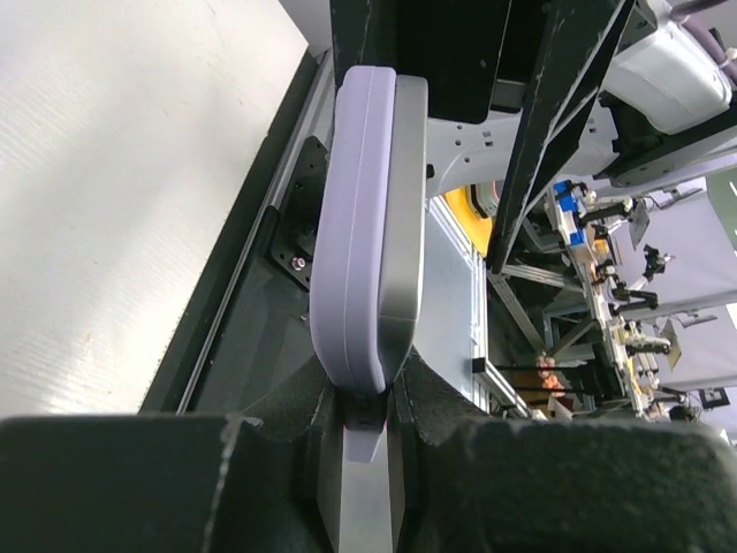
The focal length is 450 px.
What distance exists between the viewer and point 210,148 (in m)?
0.411

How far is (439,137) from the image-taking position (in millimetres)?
422

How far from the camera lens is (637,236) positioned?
2.567m

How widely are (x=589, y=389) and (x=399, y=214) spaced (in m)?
3.521

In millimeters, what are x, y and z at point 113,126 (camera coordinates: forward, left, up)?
(332, 192, 117)

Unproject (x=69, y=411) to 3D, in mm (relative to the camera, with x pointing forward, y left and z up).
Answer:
(263, 178, -75)

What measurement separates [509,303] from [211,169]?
3.372m

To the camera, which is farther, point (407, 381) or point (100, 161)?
point (100, 161)

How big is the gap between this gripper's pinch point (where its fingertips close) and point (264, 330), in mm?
279

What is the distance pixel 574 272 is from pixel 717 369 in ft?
5.735

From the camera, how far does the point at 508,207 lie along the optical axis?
131 mm

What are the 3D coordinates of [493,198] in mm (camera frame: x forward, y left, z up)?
(1047, -283, 197)

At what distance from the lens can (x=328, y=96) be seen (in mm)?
626

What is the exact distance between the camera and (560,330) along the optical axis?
164.68 inches

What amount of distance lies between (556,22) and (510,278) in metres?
3.518

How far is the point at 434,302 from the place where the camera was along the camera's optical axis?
2.483ft

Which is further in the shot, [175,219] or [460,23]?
[175,219]

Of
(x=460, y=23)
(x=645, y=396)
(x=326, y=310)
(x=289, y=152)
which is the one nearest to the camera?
(x=326, y=310)

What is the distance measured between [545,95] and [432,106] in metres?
0.061

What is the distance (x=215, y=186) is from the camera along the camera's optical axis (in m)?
0.406

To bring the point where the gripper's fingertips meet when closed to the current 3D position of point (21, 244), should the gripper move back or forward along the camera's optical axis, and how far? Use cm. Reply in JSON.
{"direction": "forward", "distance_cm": 11.3}

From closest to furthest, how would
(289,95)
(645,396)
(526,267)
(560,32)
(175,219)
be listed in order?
(560,32), (175,219), (289,95), (526,267), (645,396)

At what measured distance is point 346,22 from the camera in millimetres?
133

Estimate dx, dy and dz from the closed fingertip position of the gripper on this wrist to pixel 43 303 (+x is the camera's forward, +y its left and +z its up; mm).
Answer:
(116, 193, 5)

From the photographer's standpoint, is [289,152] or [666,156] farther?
[289,152]

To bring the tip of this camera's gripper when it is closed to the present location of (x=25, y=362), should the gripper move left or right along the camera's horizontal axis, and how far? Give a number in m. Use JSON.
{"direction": "left", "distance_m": 0.193}

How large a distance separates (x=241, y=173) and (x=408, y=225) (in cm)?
39.2
